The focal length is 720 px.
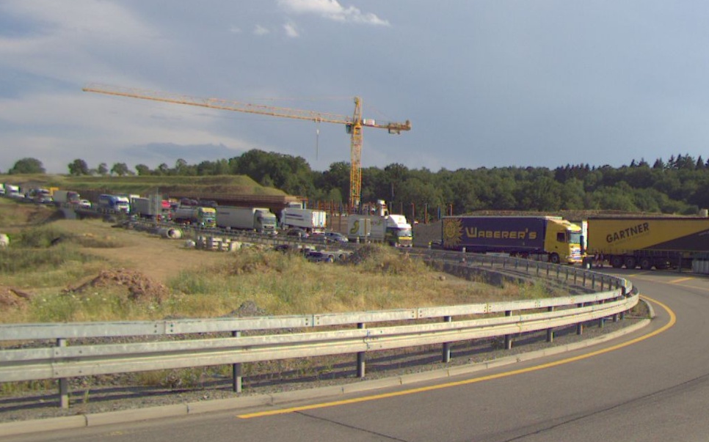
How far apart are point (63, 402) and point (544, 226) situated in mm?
57898

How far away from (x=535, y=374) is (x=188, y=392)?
474 centimetres

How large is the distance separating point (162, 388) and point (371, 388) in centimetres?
251

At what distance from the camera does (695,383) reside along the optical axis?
895cm

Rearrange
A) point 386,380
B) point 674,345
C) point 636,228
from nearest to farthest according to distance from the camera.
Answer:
point 386,380, point 674,345, point 636,228

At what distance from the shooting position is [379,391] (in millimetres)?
8785

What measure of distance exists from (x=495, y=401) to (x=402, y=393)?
1.21m

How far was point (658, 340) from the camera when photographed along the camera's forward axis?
14.2 meters

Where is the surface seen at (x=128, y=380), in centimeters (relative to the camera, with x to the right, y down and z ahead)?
(-295, 205, 996)

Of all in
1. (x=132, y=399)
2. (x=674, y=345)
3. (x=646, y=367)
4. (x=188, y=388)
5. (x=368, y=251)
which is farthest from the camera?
(x=368, y=251)

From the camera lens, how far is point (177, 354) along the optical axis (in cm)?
859

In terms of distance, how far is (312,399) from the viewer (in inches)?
332

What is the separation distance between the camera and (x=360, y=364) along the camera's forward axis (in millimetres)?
11031

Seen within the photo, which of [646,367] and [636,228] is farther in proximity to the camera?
[636,228]

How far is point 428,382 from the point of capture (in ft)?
31.1

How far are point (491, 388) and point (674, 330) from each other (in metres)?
9.36

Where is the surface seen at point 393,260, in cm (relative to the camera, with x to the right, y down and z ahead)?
(276, 257, 4931)

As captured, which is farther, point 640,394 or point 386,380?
point 386,380

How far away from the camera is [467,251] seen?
60.0m

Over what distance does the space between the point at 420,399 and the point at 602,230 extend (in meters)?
52.7

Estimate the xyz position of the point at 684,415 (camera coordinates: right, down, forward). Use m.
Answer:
(3.41, 1.93, 6.99)

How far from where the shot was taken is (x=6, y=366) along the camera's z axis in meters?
7.65

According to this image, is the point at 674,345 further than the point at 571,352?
Yes
